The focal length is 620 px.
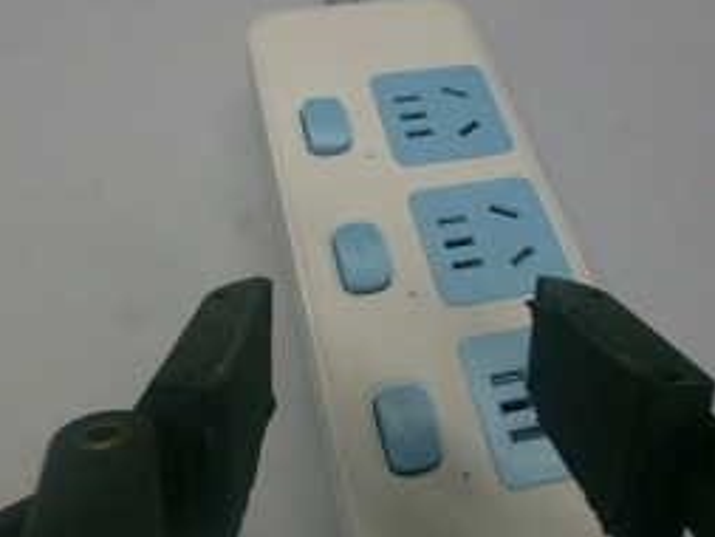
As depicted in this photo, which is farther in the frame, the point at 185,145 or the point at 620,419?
the point at 185,145

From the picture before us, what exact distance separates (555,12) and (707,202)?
0.10 meters

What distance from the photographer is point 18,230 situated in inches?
6.99

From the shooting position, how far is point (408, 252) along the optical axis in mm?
150

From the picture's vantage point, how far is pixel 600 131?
0.711ft

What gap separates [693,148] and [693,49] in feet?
0.17

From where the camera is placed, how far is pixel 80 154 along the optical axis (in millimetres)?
193

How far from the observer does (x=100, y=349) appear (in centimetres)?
16.1

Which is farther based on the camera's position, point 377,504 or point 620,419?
point 377,504

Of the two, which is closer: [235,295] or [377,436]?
[235,295]

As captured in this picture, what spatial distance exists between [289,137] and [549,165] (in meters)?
0.09

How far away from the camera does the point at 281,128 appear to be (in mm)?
167

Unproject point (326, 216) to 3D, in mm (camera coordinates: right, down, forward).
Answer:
(-8, -13, 154)

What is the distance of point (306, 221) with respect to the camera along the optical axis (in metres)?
0.15

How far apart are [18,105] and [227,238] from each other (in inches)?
3.46

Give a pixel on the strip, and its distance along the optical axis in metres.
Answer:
(371,176), 0.161 metres

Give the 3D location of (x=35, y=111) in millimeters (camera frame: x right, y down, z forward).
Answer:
(-106, -51, 200)

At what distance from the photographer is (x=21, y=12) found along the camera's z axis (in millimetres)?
223
